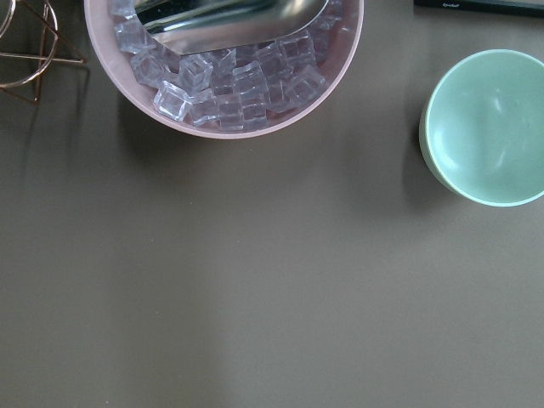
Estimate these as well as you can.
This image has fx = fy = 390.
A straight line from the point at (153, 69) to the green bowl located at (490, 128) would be 317 millimetres long.
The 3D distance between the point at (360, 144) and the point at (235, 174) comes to 126 millimetres.
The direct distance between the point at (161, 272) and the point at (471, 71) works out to 337 millimetres.
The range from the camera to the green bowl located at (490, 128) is 383 millimetres.
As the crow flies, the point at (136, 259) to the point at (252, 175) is 136 millimetres.
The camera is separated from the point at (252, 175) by 379 millimetres.
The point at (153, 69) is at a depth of 318 millimetres.
